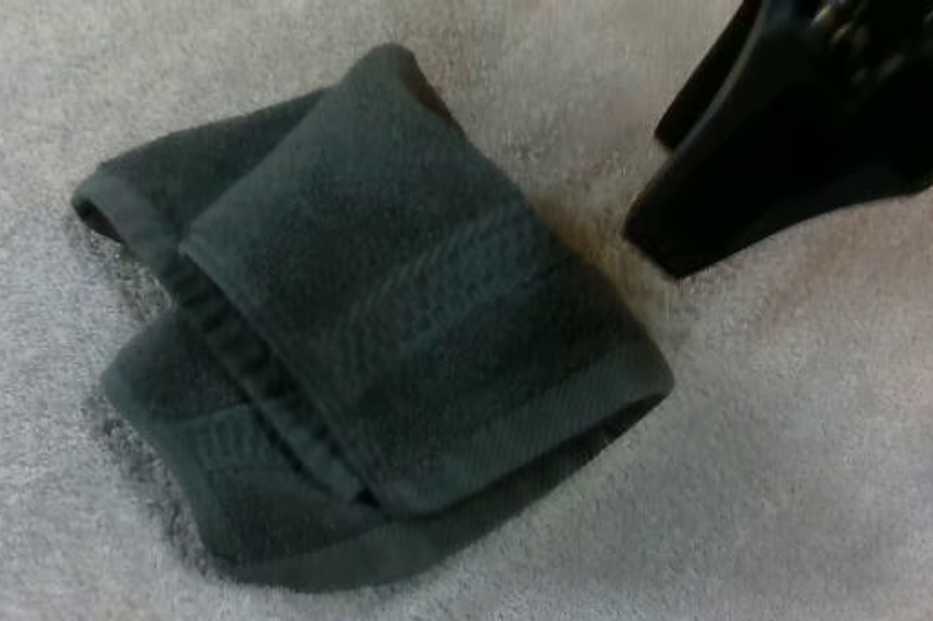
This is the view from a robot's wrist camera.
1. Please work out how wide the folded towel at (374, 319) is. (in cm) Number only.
14.3
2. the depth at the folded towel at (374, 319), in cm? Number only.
34.0
